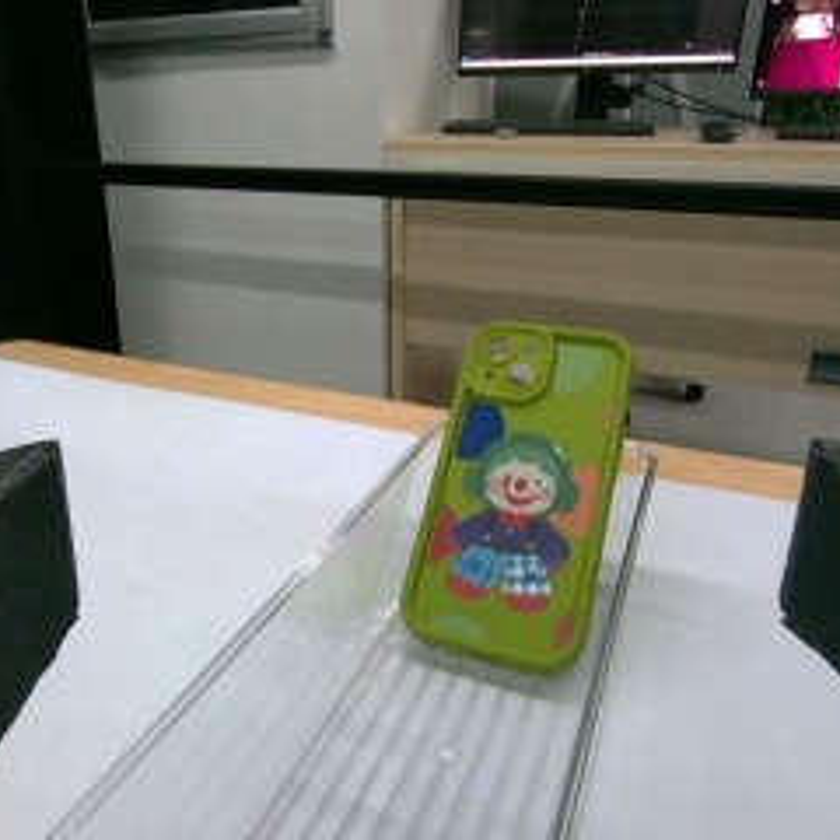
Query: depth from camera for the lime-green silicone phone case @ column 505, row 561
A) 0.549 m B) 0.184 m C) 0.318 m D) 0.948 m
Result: C)
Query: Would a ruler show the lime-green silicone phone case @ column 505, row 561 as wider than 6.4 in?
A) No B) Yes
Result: A)
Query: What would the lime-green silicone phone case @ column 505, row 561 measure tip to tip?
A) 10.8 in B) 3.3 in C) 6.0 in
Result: C)
